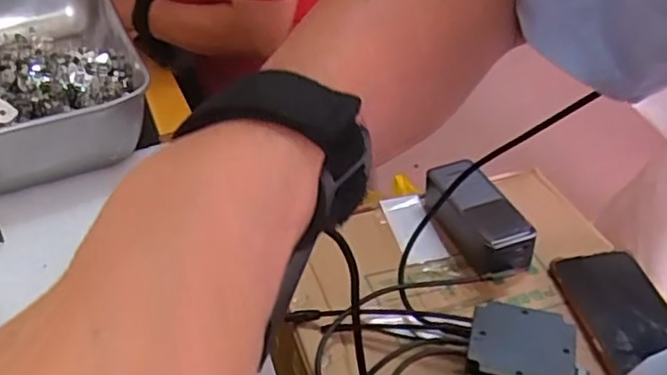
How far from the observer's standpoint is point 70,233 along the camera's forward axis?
11.45 inches

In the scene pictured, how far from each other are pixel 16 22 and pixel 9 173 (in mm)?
228

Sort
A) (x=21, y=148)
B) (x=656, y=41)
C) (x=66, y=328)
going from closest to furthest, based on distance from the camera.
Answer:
(x=66, y=328) → (x=656, y=41) → (x=21, y=148)

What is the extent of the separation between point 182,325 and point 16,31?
42.7 cm

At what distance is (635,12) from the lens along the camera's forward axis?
0.26 metres

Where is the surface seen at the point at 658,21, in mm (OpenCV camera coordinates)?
(120, -62, 255)

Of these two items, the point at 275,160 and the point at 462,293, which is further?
the point at 462,293

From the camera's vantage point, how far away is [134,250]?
0.15 m

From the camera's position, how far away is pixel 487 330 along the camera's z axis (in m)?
0.54

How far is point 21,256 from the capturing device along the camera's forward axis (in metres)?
0.28

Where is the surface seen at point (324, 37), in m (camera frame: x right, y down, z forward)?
(-0.004, -0.055, 0.236)

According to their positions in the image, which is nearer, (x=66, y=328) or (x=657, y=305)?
(x=66, y=328)

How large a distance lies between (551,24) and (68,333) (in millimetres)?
228

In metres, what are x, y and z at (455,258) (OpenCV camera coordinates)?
(0.122, 0.073, 0.673)

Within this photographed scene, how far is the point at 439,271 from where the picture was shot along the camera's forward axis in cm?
66.3

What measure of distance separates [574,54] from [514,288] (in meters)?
0.39

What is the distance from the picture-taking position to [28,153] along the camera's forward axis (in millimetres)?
302

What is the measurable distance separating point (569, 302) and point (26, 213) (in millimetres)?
501

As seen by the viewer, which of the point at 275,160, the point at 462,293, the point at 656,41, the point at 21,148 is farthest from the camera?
the point at 462,293

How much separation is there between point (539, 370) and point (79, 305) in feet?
1.45

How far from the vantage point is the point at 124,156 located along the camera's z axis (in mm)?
333

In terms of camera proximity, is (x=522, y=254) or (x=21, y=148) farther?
(x=522, y=254)

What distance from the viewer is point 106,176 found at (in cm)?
33.1
